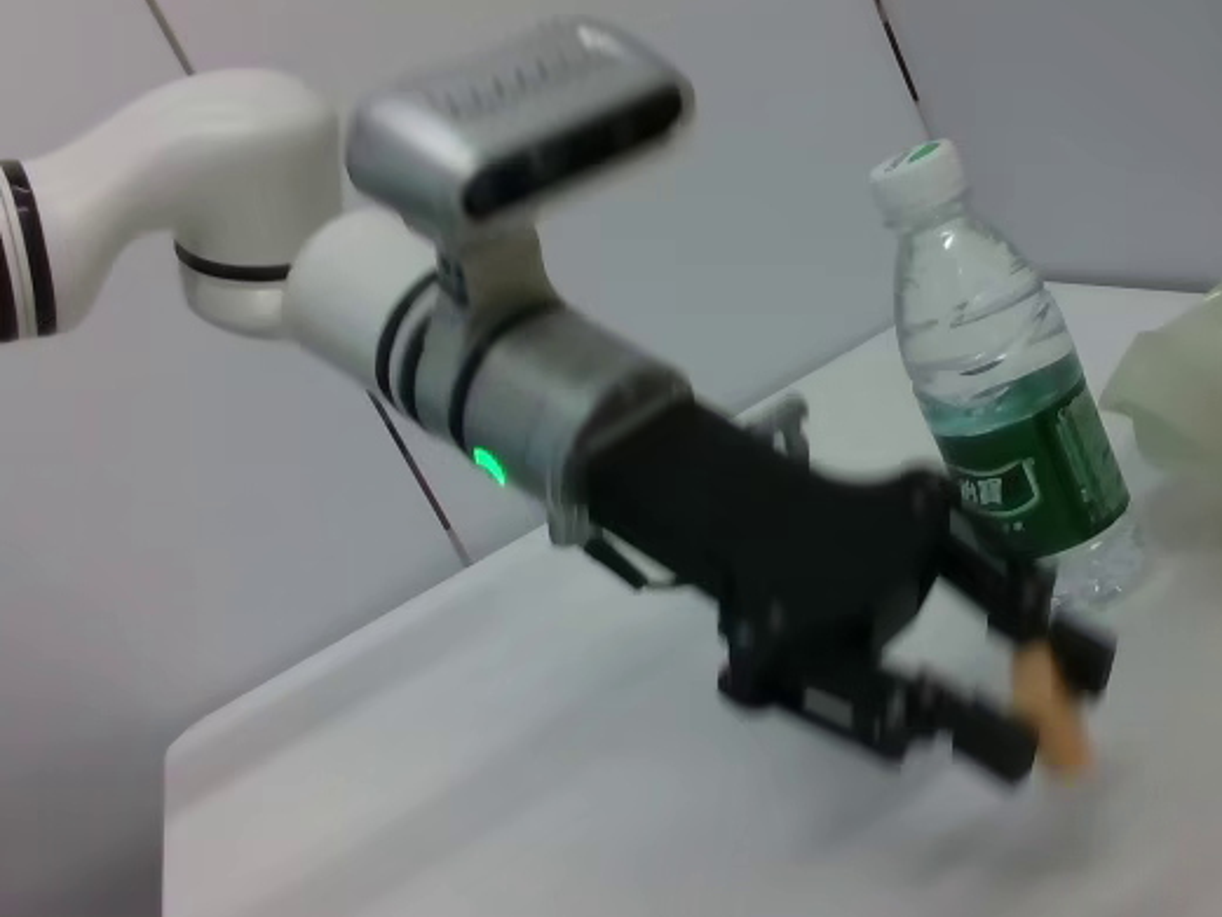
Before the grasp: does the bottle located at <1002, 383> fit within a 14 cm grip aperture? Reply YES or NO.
YES
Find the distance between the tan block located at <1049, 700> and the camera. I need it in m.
0.390 m
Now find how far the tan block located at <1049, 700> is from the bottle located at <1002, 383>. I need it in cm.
13.8 cm
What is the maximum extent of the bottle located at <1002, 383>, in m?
0.179 m
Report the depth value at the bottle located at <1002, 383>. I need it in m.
0.494 m
